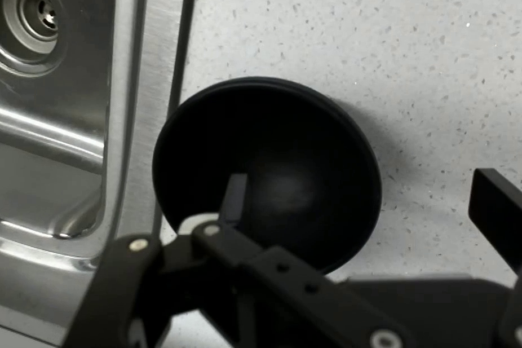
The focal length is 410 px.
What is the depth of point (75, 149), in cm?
43.6
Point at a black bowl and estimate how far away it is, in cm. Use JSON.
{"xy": [282, 145], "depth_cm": 25.3}
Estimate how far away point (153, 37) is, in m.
0.251
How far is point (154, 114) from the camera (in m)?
0.270
